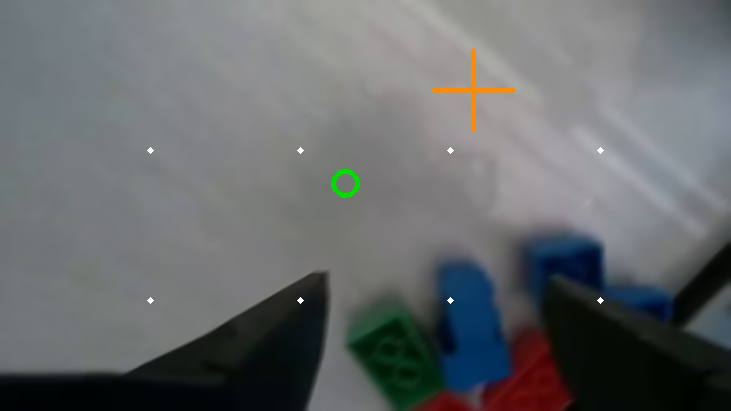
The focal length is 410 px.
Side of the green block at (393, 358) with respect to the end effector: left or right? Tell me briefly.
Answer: Confirmed: left.
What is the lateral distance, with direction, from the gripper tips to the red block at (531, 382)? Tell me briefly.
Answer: It's 60 millimeters right.
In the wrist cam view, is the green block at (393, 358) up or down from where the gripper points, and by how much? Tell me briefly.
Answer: Moving 79 millimeters down aligns it.
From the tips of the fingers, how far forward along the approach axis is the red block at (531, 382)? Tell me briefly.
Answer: About 75 millimeters.
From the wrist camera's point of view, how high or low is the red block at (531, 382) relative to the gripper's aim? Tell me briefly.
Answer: 97 millimeters down in the tool frame.
